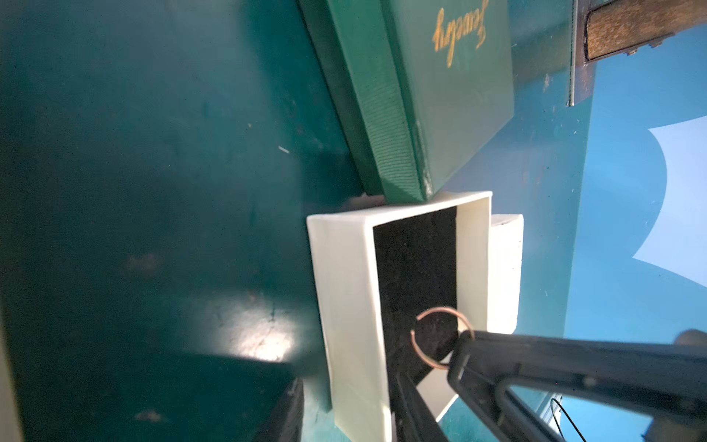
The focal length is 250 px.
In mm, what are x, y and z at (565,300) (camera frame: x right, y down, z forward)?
(396, 113, 452)

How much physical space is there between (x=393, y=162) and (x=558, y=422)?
70.8 centimetres

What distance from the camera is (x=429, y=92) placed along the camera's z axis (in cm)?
7.5

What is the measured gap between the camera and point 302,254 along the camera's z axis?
91 millimetres

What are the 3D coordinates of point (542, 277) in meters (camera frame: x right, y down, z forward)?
(0.253, 0.053, 0.324)

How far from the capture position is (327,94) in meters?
0.091

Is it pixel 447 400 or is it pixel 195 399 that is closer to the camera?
pixel 195 399

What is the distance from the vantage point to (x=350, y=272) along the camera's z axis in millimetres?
76

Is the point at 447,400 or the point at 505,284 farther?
the point at 505,284

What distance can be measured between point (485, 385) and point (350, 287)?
5.4 cm

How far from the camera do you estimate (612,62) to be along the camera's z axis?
1.365 ft

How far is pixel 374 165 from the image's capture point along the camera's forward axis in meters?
0.091

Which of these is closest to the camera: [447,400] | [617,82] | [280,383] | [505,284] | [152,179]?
[152,179]

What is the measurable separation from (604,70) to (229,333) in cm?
65.4

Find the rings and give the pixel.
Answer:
(440,336)

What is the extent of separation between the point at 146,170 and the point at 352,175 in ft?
0.219

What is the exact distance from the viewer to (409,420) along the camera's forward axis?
0.069m

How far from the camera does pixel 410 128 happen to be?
73 millimetres
